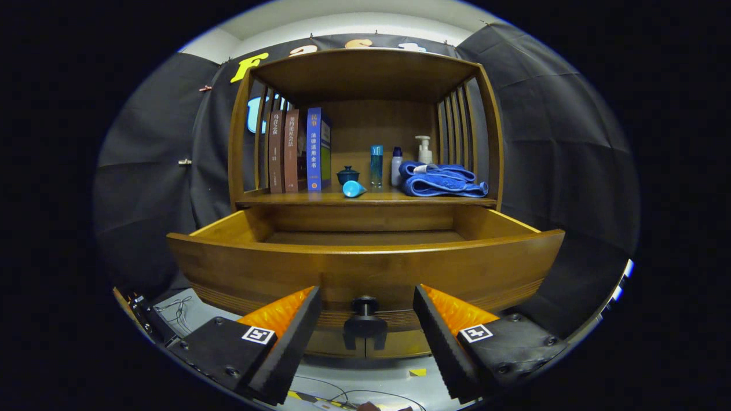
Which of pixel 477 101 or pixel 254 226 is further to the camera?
pixel 477 101

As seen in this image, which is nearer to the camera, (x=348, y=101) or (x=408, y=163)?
(x=408, y=163)

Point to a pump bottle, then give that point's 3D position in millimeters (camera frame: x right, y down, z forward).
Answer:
(424, 149), at (180, -199, 543)

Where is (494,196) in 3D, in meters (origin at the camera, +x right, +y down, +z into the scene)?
(0.258, -0.024, 0.316)

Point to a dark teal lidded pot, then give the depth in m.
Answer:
[347,173], 0.539 m

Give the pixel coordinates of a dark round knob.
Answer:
(365, 305)

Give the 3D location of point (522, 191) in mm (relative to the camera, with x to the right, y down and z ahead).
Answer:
(730, -88, 657)

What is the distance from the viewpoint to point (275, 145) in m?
0.45

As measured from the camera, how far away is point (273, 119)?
42.9cm

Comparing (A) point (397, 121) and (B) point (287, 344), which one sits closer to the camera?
(B) point (287, 344)

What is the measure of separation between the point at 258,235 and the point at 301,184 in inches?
8.55

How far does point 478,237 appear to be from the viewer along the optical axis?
0.34 metres

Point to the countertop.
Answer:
(318, 198)

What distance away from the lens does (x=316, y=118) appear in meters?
0.46

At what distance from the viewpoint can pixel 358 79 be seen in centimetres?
42.4

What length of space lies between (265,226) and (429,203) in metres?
0.36

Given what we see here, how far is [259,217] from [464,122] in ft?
1.91

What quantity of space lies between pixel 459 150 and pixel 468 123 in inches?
4.11

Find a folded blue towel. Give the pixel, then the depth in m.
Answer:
(443, 179), 0.355 m

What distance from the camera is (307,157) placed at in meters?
0.49

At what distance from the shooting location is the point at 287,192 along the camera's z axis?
0.47 meters

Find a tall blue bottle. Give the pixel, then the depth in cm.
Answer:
(376, 165), 55.3 cm

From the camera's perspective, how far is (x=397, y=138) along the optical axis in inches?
24.58
